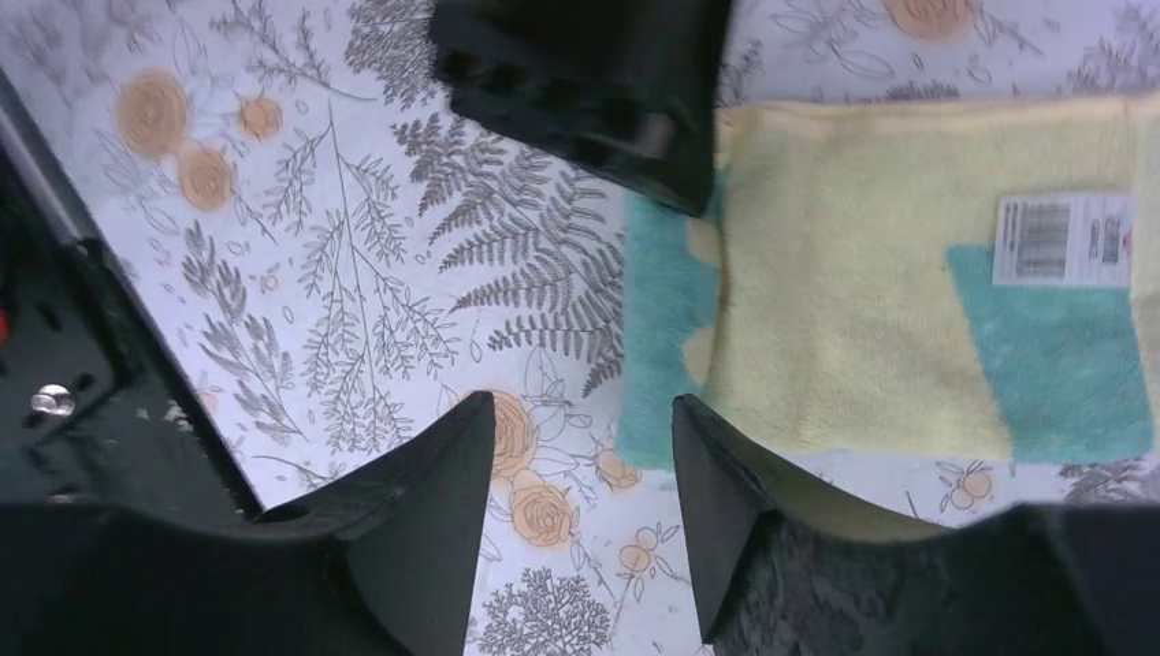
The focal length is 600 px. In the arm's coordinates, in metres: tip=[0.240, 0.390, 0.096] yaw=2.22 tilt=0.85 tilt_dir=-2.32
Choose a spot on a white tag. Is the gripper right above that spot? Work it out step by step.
White tag: pixel (1064, 231)
Where the gripper would land: (621, 371)
Gap right in the image ≈ 0.154 m
Gap up in the image ≈ 0.050 m
Image right, in the arm's axes = (cos(yaw), sin(yaw)) = (cos(2.22), sin(2.22)) = (-0.605, 0.797)
Image up, in the arm's axes = (-sin(yaw), cos(yaw)) = (-0.797, -0.605)
Move = gap right × image right + gap up × image up = 0.154 × (-0.605, 0.797) + 0.050 × (-0.797, -0.605) = (-0.133, 0.092) m
Target = tip + move = (0.240, 0.390) + (-0.133, 0.092) = (0.107, 0.482) m
Length of the move = √((-0.133)² + 0.092²) = 0.162 m
Lined up (within 0.02 m)? 0.162 ≥ 0.02, so no
